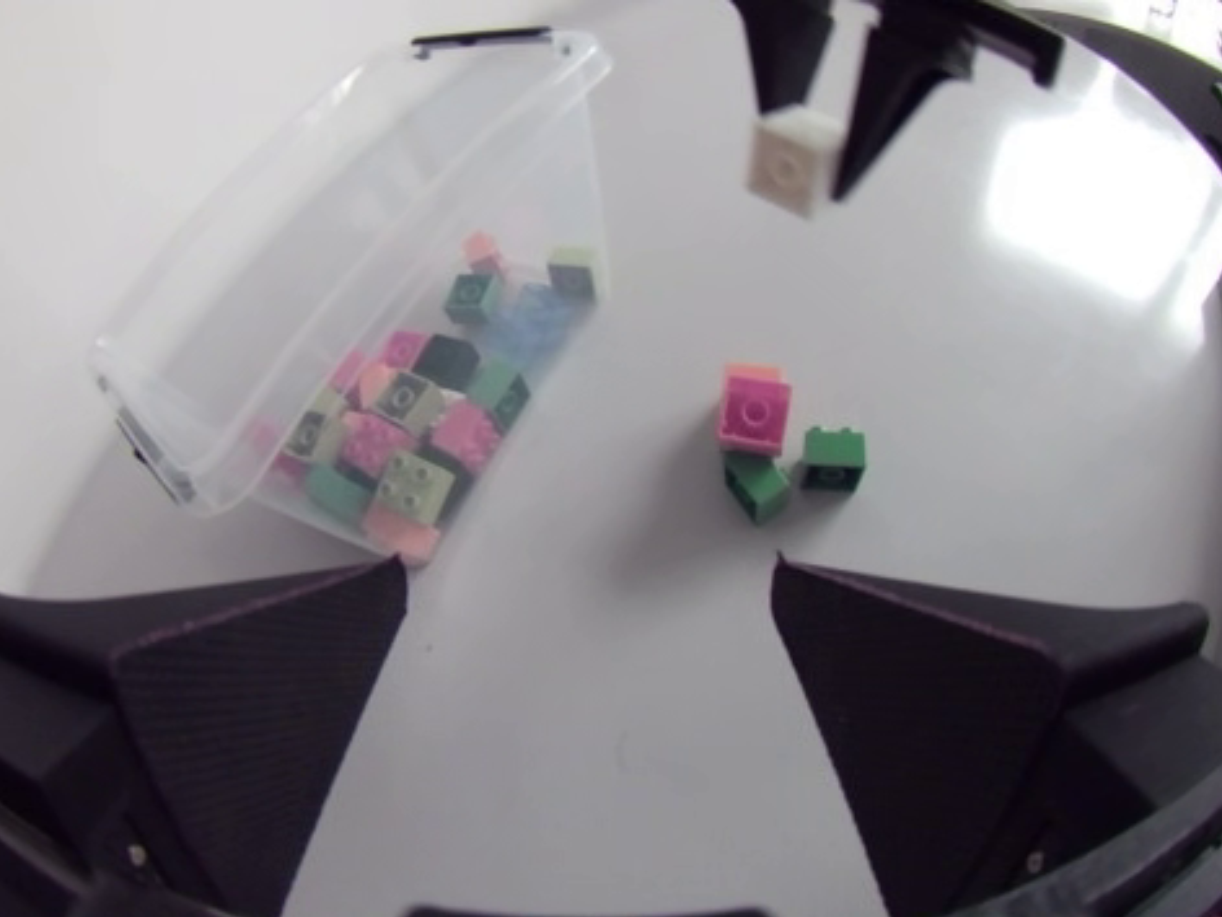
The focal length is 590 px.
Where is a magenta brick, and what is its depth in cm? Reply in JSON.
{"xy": [752, 400], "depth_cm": 27.1}
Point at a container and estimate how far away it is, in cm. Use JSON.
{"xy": [319, 371], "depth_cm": 18.4}
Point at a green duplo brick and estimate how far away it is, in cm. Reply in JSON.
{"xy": [757, 483], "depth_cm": 27.1}
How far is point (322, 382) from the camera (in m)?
0.18
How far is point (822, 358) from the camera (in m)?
0.33
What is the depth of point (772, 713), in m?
0.24
